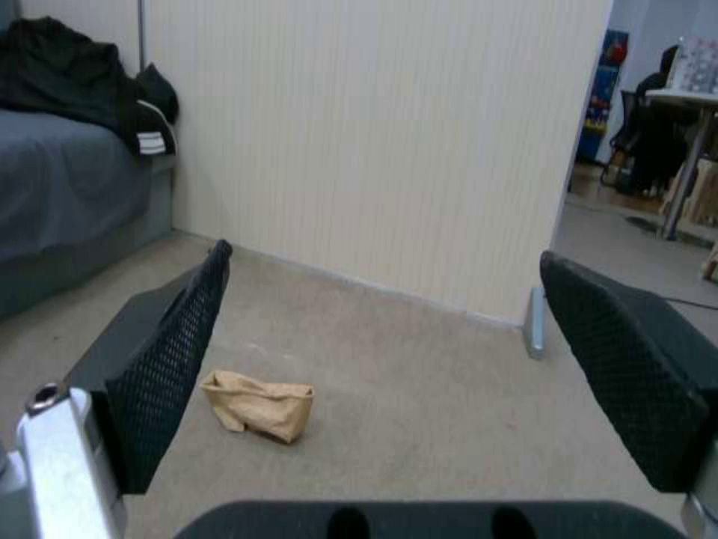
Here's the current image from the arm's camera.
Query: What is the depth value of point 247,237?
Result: Point 247,237 has a depth from the camera of 49.2 in.
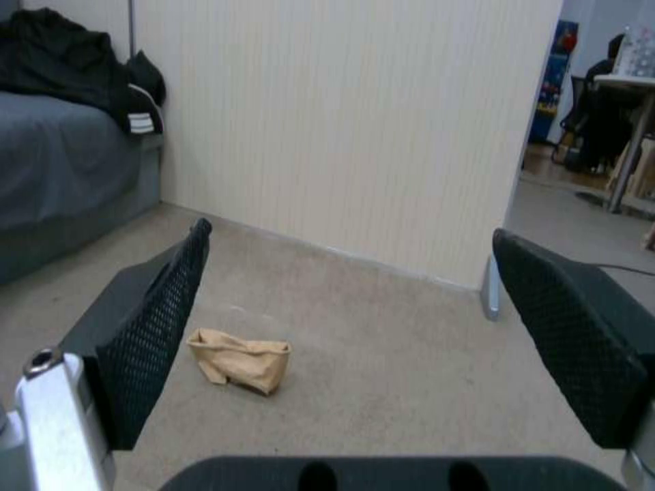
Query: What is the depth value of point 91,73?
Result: Point 91,73 has a depth from the camera of 40.9 in.
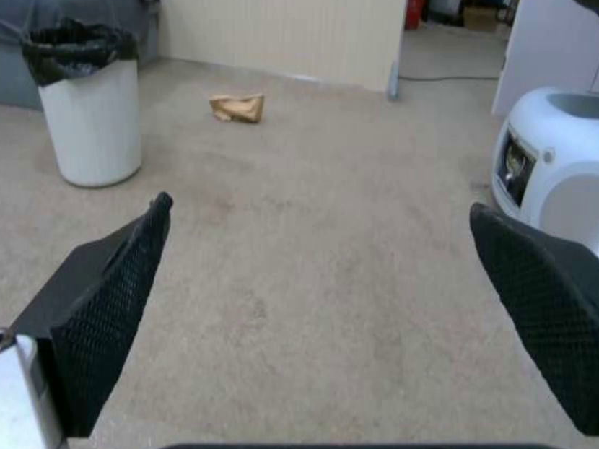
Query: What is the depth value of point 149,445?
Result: Point 149,445 has a depth from the camera of 17.2 in.
